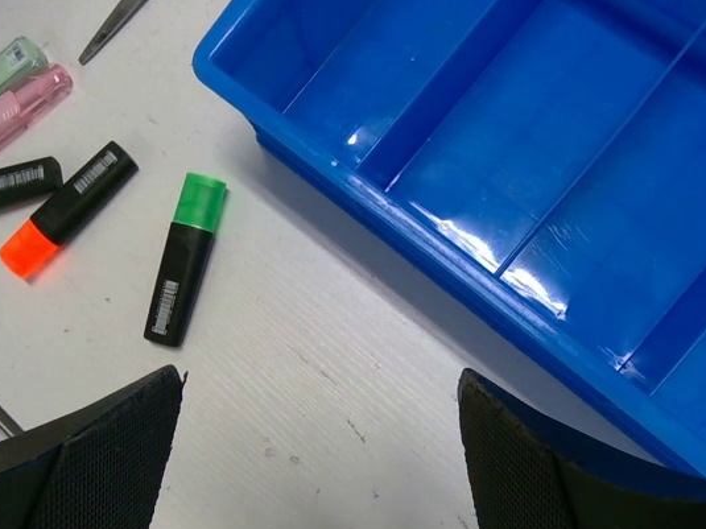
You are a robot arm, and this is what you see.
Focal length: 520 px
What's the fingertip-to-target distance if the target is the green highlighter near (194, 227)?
Distance is 19.2 centimetres.
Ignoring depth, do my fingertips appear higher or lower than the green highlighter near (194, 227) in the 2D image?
The fingertips are lower in the 2D image.
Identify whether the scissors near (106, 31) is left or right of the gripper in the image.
My answer: left.
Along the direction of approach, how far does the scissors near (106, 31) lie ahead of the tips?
Something like 28.7 centimetres.
